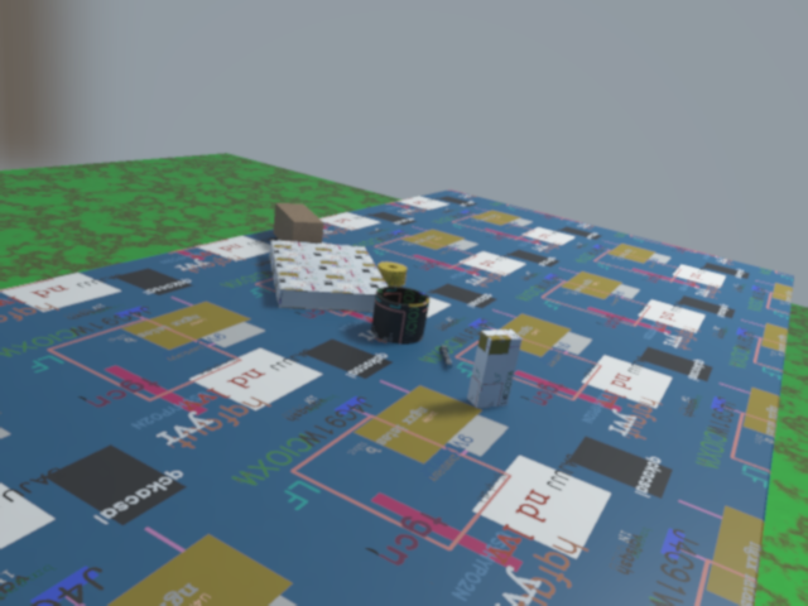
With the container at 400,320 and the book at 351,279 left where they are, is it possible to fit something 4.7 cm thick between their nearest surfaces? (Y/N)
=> N
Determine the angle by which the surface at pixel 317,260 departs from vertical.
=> about 90 degrees
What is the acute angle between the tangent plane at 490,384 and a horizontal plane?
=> about 90 degrees
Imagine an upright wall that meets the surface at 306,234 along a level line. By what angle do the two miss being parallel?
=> about 0 degrees
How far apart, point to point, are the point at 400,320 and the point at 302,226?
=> about 30.8 cm
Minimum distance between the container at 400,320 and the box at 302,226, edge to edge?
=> about 25.0 cm
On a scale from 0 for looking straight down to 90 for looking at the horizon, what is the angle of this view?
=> about 70 degrees
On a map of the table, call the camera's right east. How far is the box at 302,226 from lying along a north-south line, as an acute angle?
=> about 27 degrees
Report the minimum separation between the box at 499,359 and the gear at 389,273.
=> about 29.6 cm
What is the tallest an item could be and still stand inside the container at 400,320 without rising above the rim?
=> about 3.7 cm
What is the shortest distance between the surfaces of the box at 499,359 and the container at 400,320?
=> about 12.1 cm
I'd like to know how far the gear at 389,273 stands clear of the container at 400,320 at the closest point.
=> about 12.6 cm
